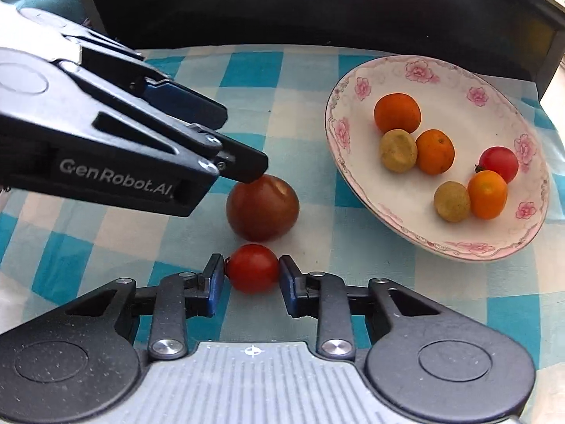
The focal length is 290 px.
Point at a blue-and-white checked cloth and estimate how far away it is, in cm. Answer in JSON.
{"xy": [43, 250], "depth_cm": 19.2}
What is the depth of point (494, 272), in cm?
13.8
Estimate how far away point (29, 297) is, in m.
0.171
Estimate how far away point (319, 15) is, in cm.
24.9
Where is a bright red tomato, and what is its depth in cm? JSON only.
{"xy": [252, 268], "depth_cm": 13.4}
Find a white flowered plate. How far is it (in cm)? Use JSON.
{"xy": [457, 104], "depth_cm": 19.7}
